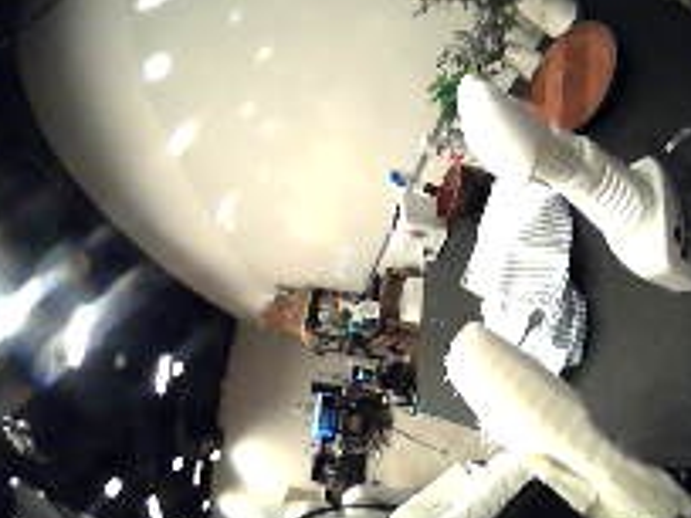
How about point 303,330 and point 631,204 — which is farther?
point 303,330

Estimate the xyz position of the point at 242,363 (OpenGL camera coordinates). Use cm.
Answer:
(-260.6, -251.4, -600.0)

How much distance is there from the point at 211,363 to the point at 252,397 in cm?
119.6

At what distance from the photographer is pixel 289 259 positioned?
86.71 inches

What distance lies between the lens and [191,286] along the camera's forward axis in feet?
14.640

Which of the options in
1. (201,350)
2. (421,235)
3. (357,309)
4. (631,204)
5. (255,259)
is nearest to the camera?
(631,204)

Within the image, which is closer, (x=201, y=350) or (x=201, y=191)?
(x=201, y=191)

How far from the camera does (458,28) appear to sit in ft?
1.643

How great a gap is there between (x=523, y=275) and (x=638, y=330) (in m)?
0.178

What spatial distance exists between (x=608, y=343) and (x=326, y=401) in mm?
5281

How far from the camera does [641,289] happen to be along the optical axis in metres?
0.162

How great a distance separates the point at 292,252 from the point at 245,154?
0.988m

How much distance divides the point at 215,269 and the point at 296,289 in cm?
147.6

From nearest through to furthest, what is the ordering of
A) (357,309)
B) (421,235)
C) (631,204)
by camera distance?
(631,204) < (421,235) < (357,309)

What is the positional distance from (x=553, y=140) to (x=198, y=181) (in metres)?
1.752

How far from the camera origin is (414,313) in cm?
144.6

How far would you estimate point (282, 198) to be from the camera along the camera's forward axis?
1460mm

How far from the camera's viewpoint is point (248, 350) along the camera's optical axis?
6165 millimetres

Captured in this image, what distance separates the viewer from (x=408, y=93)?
0.749 m

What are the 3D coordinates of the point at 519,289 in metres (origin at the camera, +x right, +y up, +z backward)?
(0.251, -0.046, -0.316)

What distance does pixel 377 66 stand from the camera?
27.32 inches

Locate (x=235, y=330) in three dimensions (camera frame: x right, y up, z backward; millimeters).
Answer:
(-2892, -1797, -6469)
